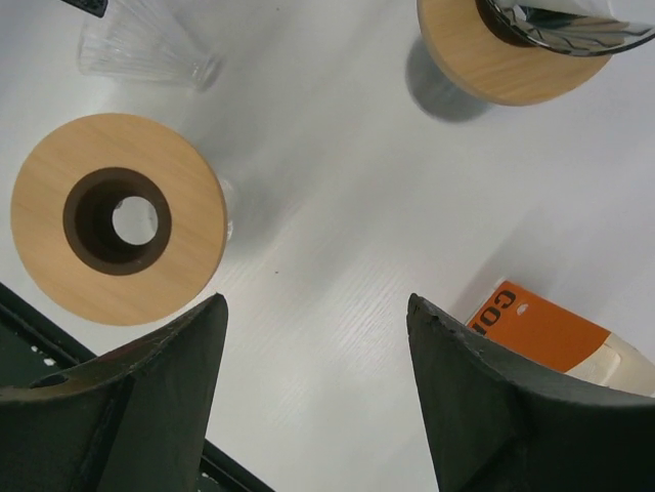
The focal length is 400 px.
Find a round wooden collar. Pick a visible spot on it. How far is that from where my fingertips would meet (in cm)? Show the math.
Where the fingertips would meet: pixel (317, 304), depth: about 14.9 cm
Round wooden collar: pixel (100, 159), depth: about 21.9 cm
Forward = object depth - fingertip depth = 21.9 - 14.9 = 7.0 cm
Right of the fingertips: about -12.1 cm
Down from the fingertips: about -7.0 cm
Straight-line distance = sqrt(forward^2 + right^2 + down^2) = sqrt(7.0^2 + (-12.1)^2 + (-7.0)^2) = 15.6 cm
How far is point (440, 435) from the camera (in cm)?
10.6
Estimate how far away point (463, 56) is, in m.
0.221
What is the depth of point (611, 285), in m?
0.382
